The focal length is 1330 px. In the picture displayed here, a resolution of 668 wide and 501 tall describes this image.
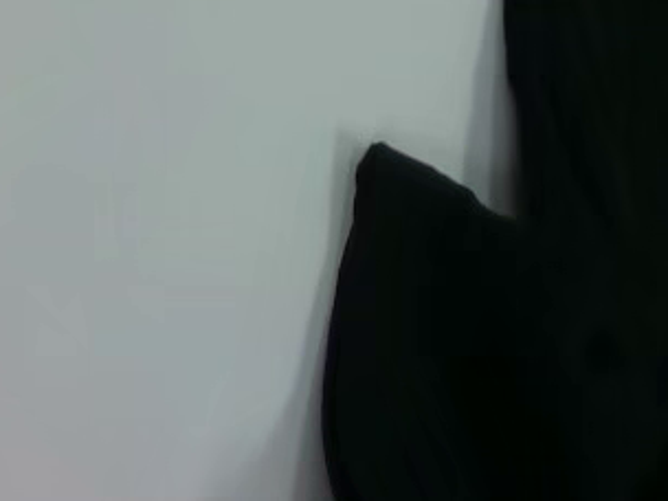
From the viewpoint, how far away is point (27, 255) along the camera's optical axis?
193mm

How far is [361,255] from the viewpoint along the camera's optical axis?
0.249 metres

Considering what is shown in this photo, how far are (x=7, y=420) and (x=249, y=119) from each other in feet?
0.269

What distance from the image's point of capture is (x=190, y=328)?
213 millimetres

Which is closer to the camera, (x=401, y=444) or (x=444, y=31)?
(x=401, y=444)

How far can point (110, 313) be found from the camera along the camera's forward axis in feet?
0.661

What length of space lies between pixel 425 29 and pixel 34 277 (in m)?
0.133

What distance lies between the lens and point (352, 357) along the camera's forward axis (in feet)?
0.780

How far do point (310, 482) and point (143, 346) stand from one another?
3.9 centimetres

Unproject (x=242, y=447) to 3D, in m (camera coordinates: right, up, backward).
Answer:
(-0.014, -0.031, -0.213)

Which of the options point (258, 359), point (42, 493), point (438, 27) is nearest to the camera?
point (42, 493)

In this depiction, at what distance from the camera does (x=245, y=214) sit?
23.2cm

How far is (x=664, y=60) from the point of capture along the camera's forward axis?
369 mm

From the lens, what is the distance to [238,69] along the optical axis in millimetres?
244

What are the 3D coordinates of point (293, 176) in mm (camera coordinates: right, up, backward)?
(-7, 14, -245)

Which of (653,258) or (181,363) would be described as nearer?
(181,363)

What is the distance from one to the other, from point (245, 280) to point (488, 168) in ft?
0.291

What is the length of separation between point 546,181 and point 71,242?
139 millimetres

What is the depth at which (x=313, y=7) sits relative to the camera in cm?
26.8

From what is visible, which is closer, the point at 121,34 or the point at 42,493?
the point at 42,493

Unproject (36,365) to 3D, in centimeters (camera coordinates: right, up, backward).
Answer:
(-4.2, -1.6, -18.7)

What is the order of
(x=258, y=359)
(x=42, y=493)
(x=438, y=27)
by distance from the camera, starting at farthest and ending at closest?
(x=438, y=27) > (x=258, y=359) > (x=42, y=493)

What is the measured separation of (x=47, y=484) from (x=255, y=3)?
0.110 metres
